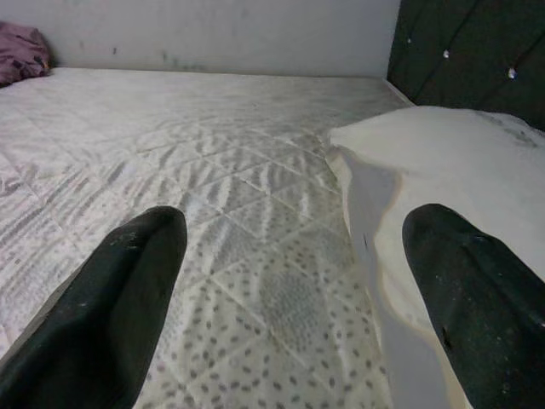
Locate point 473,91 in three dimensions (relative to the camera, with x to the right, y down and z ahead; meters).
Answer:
(0.424, -0.239, 0.735)

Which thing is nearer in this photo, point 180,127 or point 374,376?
point 374,376

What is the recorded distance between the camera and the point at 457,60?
0.798 meters

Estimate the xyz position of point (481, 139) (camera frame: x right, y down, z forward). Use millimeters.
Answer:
(228, -71, 380)

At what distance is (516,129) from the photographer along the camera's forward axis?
420 mm

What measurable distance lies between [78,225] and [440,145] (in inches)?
19.12

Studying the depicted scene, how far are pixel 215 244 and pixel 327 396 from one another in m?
0.236

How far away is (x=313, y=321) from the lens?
375 millimetres

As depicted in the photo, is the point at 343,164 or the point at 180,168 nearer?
the point at 343,164

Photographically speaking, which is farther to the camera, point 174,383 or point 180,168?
point 180,168

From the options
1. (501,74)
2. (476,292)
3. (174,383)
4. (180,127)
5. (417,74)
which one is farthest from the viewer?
(417,74)

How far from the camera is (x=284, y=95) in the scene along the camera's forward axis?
1.062m

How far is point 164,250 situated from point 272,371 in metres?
0.278

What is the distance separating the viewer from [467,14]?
0.765 m

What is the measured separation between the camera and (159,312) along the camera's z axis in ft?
0.273

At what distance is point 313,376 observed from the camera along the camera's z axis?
1.056ft

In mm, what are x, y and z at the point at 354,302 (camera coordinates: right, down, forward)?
(92, 113, 400)

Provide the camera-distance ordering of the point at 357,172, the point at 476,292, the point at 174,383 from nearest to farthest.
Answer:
the point at 476,292 < the point at 174,383 < the point at 357,172

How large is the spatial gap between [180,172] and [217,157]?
0.298 feet

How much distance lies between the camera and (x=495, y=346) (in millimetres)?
65

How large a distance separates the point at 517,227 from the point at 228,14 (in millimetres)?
1200

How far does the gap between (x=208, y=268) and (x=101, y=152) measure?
414 millimetres

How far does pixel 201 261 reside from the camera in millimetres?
442
